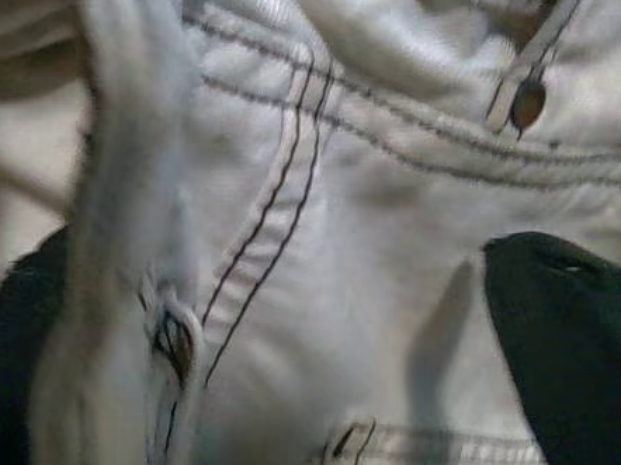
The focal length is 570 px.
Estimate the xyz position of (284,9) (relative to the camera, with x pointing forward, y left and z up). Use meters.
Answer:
(0.091, 0.004, 0.036)

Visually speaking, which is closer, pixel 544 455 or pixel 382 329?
pixel 544 455

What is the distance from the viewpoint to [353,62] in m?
0.10

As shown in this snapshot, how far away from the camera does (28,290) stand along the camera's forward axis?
0.219 ft

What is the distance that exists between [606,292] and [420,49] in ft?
0.16

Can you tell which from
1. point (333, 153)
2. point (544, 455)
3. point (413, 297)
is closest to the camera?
point (544, 455)

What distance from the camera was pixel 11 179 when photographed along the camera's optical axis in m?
0.09

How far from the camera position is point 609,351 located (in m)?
0.07

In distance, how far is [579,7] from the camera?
0.351 ft

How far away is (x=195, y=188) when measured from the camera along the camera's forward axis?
0.304 feet

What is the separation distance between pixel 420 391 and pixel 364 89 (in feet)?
0.22

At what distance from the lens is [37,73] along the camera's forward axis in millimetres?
82

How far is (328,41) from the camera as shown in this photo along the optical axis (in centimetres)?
9.5

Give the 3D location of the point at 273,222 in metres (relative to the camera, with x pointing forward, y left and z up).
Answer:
(0.100, 0.007, 0.002)

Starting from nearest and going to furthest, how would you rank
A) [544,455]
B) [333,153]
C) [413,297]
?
1. [544,455]
2. [333,153]
3. [413,297]

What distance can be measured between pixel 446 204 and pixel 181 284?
53 millimetres

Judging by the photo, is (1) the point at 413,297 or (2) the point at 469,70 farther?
(1) the point at 413,297

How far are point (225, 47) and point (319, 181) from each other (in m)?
0.03

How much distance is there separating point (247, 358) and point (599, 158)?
0.08 m

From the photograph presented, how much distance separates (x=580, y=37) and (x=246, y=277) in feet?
0.25

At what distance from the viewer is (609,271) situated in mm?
81

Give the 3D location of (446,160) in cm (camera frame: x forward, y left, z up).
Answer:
(10.8, -2.5, 1.4)

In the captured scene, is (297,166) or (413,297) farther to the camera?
(413,297)
